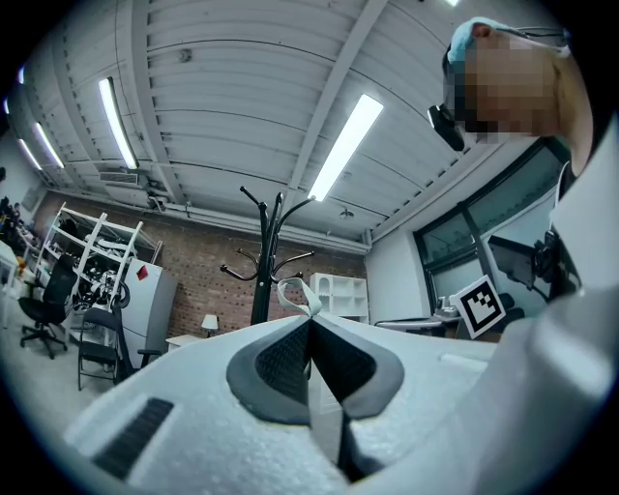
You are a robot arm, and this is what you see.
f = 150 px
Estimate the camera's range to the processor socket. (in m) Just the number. Not in the image
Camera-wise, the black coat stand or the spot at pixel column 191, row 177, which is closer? black coat stand
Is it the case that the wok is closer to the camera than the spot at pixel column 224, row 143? Not visible
